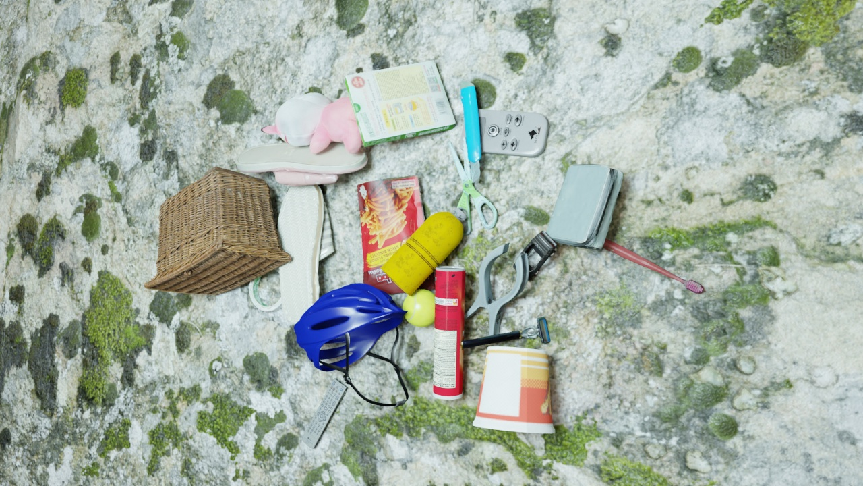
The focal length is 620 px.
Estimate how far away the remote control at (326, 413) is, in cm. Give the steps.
Opposite edges: (341, 381), (306, 445)
True span across the view: about 13.6 cm
Span in pixels = sqrt((341 - 306)^2 + (445 - 381)^2) = 73 px
Depth = focal length * true span / span in pixels = 620 * 13.6 / 73 = 115.5 cm
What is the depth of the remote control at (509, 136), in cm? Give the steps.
Opposite edges: (479, 128), (548, 134)
True span across the view: about 11.9 cm
Span in pixels = sqrt((548 - 479)^2 + (134 - 128)^2) = 69 px
Depth = focal length * true span / span in pixels = 620 * 11.9 / 69 = 106.9 cm
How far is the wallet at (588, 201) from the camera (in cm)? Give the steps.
Opposite edges: (596, 164), (572, 245)
True span across the view: about 13.1 cm
Span in pixels = sqrt((596 - 572)^2 + (245 - 164)^2) = 84 px
Depth = focal length * true span / span in pixels = 620 * 13.1 / 84 = 96.7 cm
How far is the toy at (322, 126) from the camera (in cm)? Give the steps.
Opposite edges: (262, 129), (358, 127)
True span across the view: about 18.1 cm
Span in pixels = sqrt((358 - 262)^2 + (129 - 127)^2) = 96 px
Depth = focal length * true span / span in pixels = 620 * 18.1 / 96 = 116.9 cm
